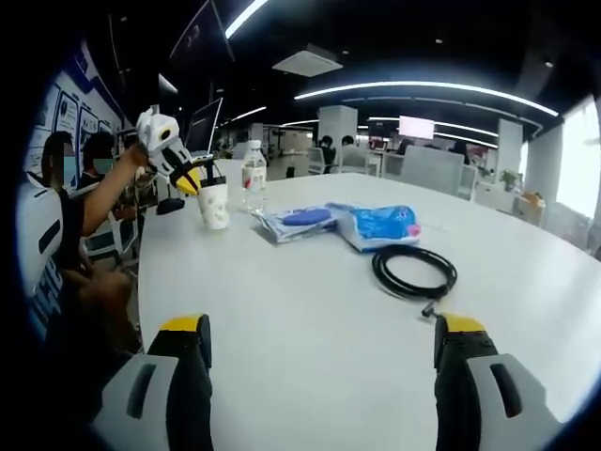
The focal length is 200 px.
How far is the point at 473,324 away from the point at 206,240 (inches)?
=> 16.3 inches.
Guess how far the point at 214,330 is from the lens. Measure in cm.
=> 17.1 centimetres.
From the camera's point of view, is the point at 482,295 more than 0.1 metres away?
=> Yes.
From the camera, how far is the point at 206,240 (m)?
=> 0.351 metres.
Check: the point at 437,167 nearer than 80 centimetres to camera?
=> No.
